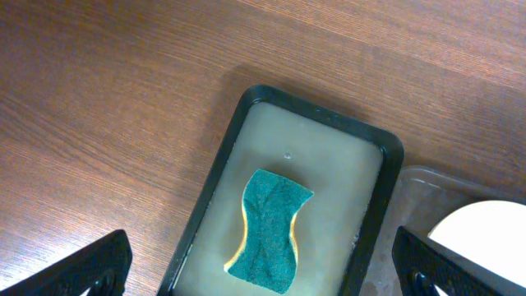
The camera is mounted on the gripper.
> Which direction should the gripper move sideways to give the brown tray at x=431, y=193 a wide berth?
left
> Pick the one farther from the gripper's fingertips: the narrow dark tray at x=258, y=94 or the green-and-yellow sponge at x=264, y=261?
the narrow dark tray
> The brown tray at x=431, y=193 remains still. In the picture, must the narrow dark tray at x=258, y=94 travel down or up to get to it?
down
